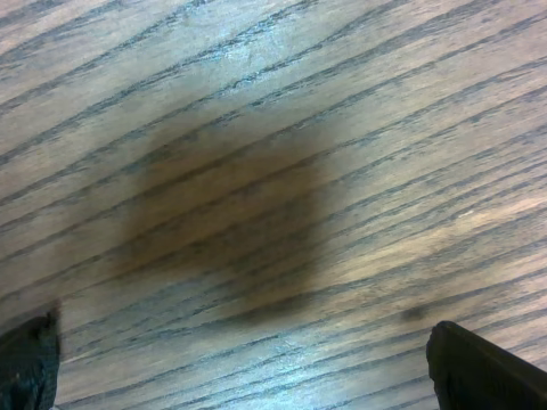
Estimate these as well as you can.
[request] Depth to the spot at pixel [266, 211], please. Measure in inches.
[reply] I'd estimate 3.9 in.
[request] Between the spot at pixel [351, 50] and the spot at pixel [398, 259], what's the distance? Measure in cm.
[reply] They're about 5.7 cm apart.
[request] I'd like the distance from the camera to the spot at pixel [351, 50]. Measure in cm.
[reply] Its depth is about 9.4 cm.
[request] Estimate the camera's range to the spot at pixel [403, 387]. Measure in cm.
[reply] I'd estimate 11.3 cm.
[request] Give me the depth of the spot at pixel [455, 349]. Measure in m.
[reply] I'd estimate 0.087 m.
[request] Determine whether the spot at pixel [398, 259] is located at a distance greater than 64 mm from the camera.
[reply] yes
